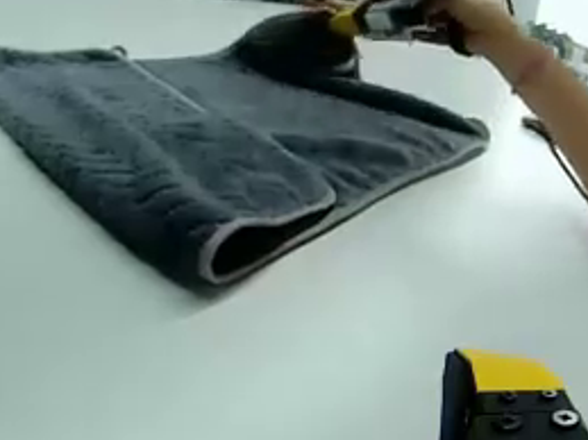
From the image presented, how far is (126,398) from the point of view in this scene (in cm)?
16.0

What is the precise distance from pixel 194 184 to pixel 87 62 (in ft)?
0.913

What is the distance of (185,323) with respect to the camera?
0.203 m

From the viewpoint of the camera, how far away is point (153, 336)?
190 mm

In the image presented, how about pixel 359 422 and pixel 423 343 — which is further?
pixel 423 343

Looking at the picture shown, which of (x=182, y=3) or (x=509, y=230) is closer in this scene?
(x=509, y=230)

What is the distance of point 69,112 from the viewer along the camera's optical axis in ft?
1.074

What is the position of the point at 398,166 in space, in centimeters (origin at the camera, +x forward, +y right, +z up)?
(41.7, 9.3, 4.4)

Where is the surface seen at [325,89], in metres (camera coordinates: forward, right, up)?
(0.567, 0.042, 0.155)

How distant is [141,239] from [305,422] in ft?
0.395

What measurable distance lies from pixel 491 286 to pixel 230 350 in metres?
0.186

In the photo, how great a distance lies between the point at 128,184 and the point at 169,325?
0.287 feet

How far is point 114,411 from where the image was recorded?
152 millimetres

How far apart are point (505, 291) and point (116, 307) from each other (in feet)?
0.787

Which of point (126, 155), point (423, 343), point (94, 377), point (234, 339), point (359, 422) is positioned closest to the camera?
point (94, 377)

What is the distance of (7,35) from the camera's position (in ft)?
1.695

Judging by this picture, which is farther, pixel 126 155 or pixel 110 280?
pixel 126 155

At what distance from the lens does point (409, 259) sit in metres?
0.301

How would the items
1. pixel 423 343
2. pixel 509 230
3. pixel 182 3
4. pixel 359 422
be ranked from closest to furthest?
pixel 359 422
pixel 423 343
pixel 509 230
pixel 182 3

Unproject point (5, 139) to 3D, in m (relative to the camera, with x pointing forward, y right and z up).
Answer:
(0.289, -0.200, 0.053)

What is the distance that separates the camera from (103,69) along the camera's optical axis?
1.416 feet

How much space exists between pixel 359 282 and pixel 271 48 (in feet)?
1.292

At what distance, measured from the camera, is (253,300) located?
0.229 m
